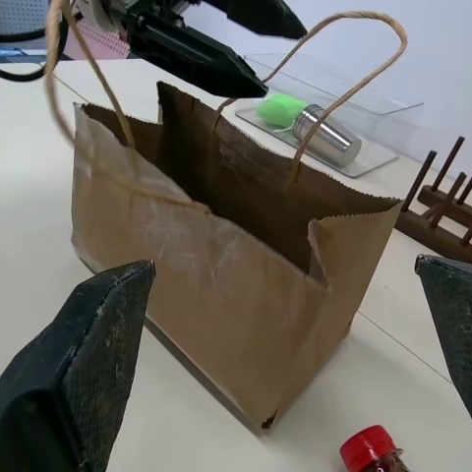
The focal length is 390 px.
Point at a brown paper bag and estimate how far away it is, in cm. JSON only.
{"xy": [266, 267], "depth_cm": 18.1}
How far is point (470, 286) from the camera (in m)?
0.078
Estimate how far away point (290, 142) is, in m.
0.578
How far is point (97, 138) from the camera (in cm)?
22.9
